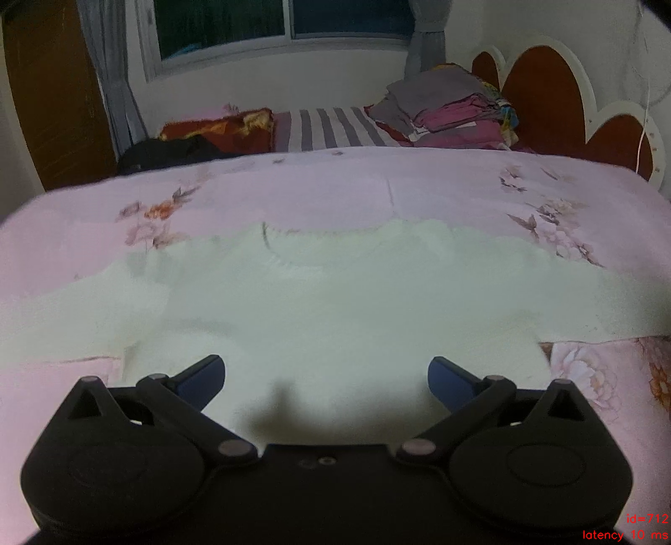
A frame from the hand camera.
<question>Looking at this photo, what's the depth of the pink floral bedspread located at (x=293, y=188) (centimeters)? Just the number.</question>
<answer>42.4</answer>
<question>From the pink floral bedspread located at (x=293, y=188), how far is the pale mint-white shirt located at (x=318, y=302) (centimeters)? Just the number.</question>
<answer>20.9</answer>
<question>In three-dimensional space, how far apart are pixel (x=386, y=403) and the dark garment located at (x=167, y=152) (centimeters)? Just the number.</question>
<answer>115.6</answer>
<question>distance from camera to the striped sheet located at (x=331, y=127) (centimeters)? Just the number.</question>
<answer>141.0</answer>
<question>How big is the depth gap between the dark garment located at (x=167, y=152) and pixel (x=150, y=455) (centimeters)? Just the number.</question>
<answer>92.6</answer>
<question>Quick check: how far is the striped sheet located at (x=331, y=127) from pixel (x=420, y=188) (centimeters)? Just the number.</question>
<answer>118.2</answer>
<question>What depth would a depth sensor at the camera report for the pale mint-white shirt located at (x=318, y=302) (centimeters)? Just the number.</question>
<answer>28.7</answer>
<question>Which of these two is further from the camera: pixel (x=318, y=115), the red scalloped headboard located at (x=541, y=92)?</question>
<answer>pixel (x=318, y=115)</answer>
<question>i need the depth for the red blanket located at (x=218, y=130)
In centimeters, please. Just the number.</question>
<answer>121.3</answer>
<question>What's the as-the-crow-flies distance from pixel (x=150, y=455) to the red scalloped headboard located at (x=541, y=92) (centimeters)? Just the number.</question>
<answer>165.6</answer>
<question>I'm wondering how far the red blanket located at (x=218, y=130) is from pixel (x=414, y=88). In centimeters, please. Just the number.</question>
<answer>100.3</answer>
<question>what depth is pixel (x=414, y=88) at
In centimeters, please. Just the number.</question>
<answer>134.4</answer>
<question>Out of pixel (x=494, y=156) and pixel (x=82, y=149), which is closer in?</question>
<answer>pixel (x=494, y=156)</answer>
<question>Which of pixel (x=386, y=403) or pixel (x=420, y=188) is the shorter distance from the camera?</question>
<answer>pixel (x=386, y=403)</answer>
